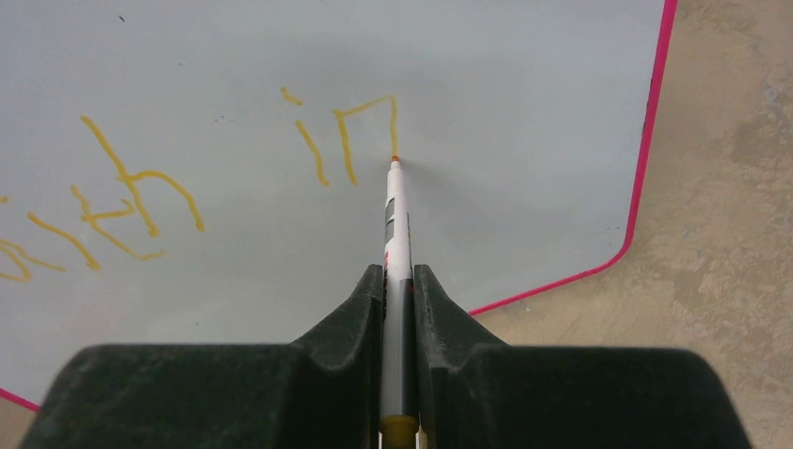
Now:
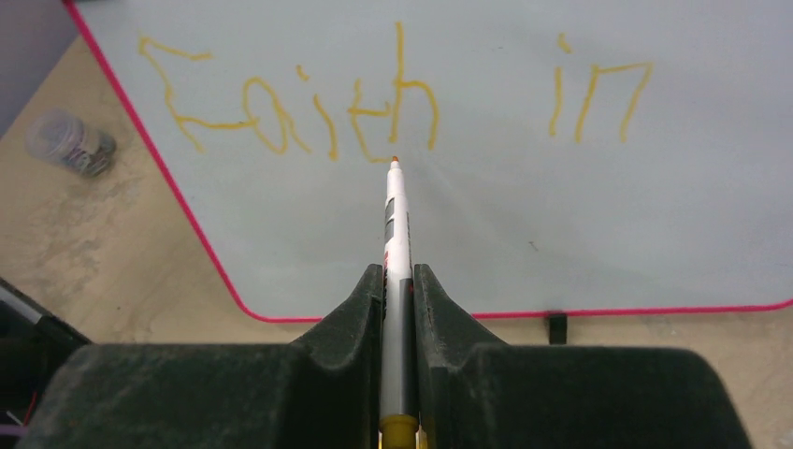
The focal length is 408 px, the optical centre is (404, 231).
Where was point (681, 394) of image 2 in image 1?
on the gripper
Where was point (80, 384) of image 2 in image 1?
on the gripper
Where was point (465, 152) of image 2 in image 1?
[243, 224]
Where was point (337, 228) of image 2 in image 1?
[145, 330]
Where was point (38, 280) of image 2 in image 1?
out of view
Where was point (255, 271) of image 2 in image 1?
hidden
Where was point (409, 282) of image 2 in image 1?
on the gripper
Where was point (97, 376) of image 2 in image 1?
on the gripper
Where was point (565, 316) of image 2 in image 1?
hidden
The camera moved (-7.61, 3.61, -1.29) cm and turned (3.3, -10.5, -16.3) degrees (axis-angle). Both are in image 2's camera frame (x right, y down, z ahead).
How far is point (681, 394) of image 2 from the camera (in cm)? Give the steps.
Same point in image 1: it moves with the camera, so can't triangulate
Estimated depth ≈ 3.2 cm
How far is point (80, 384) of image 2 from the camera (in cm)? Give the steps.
Same point in image 1: it moves with the camera, so can't triangulate
Estimated depth ≈ 3.2 cm
